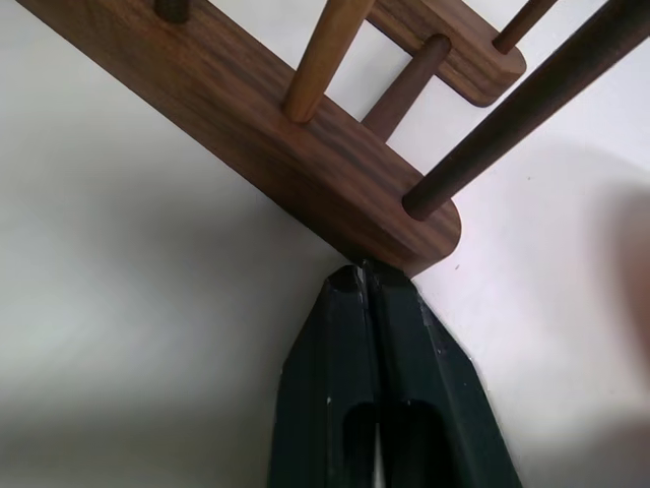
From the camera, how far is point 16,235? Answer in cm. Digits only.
8.1
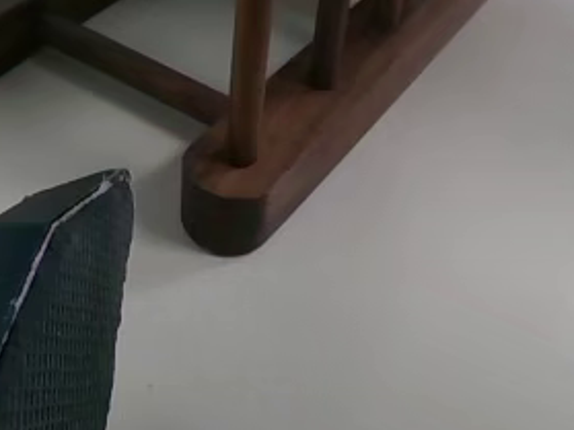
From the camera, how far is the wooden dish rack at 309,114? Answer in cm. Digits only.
20.8
